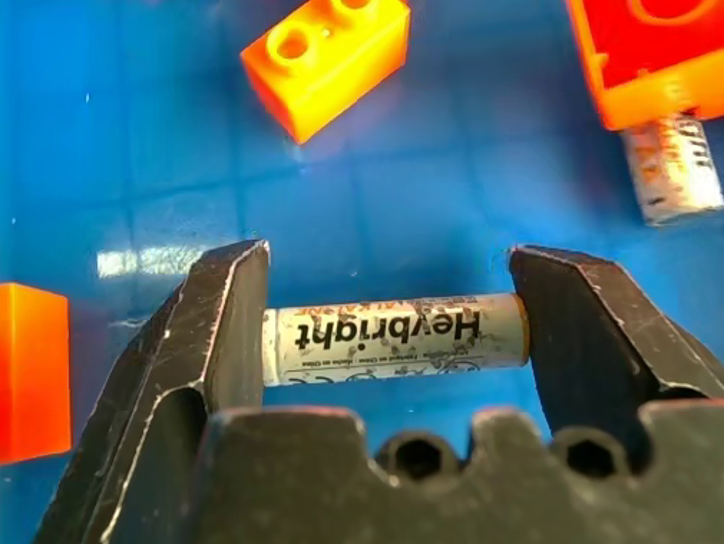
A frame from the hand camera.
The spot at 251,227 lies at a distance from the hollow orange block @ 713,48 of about 10 centimetres.
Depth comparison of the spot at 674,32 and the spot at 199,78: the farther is the spot at 199,78.
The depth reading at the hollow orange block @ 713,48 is 10 centimetres.
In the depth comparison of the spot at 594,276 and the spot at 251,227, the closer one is the spot at 594,276.
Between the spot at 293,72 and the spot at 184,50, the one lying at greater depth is the spot at 184,50.
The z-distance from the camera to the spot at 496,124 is 12 centimetres.
